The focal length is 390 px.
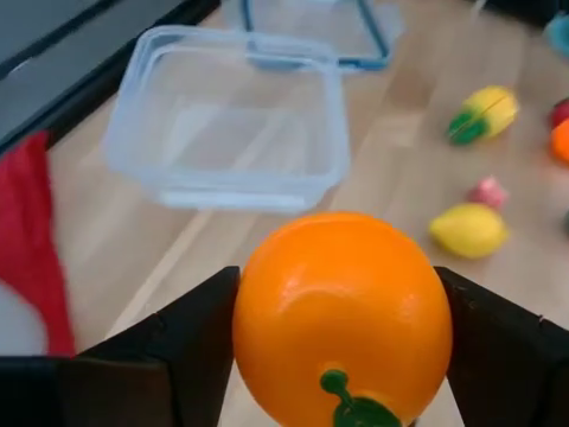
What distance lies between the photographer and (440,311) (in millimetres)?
81

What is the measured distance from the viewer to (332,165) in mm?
272

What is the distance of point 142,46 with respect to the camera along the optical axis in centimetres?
32.0

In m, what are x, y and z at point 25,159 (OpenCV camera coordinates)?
(-0.193, -0.040, 0.293)

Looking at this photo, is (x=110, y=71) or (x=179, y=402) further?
(x=110, y=71)

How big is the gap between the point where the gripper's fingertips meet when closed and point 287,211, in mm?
216

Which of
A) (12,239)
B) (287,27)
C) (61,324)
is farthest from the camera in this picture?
(287,27)

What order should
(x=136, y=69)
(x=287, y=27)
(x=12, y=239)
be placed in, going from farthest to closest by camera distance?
(x=287, y=27) → (x=136, y=69) → (x=12, y=239)

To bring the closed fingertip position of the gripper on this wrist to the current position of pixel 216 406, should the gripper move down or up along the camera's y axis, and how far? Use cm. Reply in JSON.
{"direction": "down", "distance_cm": 2.1}

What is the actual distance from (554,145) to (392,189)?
0.636 ft

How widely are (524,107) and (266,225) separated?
0.35 m

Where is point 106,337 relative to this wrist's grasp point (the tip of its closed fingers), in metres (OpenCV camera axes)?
(-0.131, 0.061, 0.145)

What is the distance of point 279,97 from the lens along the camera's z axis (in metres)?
0.40

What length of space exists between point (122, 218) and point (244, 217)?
95mm

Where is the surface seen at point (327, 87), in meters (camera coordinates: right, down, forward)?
(0.036, -0.106, 0.321)

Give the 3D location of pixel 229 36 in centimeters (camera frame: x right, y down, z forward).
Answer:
(-4.8, -15.6, 34.1)

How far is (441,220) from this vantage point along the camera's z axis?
0.986 feet

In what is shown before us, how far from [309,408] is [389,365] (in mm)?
19

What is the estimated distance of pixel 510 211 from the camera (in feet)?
1.14

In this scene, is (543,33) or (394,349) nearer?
(394,349)

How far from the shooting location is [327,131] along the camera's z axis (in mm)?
297

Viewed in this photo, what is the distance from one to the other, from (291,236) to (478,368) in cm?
4.8

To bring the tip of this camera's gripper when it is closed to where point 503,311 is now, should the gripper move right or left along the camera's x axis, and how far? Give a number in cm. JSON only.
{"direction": "right", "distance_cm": 2.8}

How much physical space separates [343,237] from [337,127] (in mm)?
218

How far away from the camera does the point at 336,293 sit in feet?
0.26

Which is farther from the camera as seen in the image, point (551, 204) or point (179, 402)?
point (551, 204)

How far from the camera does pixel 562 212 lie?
1.154 feet
